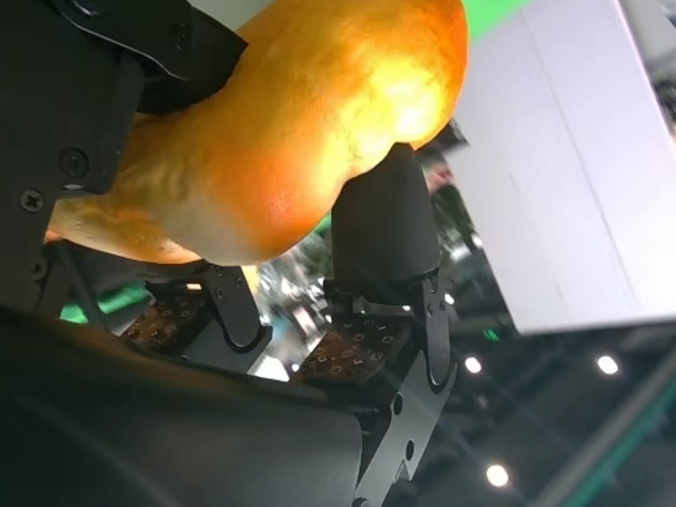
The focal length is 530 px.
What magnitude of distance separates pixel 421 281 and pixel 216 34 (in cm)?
6.0

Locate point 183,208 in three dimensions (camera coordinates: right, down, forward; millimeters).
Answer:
(-25, -7, 85)

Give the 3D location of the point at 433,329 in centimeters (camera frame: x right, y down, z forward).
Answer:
(2.1, 1.7, 11.3)

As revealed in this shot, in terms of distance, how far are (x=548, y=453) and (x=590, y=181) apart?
2.102 meters

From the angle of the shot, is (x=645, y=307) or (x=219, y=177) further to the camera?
(x=645, y=307)

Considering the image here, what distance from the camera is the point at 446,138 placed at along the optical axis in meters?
1.150

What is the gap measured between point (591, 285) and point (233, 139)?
258.5 centimetres

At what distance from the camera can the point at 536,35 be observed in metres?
2.143

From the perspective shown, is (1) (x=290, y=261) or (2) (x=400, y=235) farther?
(1) (x=290, y=261)

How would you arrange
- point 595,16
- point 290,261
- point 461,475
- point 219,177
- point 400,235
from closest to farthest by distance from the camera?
1. point 219,177
2. point 400,235
3. point 290,261
4. point 595,16
5. point 461,475

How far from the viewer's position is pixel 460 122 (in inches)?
101.74

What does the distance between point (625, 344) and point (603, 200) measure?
245.6cm

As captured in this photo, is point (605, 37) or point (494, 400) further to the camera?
point (494, 400)

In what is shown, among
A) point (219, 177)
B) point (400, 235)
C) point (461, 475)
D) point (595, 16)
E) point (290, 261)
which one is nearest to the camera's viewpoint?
point (219, 177)

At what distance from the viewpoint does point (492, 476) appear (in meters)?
3.480

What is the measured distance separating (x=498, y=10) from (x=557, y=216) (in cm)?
197.6

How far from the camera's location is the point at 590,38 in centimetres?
200.1

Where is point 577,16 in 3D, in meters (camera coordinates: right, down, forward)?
(0.920, -0.906, 2.004)

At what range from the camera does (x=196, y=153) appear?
0.084 m

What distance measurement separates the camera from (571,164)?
7.325 feet

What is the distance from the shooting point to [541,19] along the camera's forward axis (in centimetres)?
210.3

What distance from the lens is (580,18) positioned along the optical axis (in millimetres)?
1998

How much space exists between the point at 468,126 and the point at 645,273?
104.7 cm
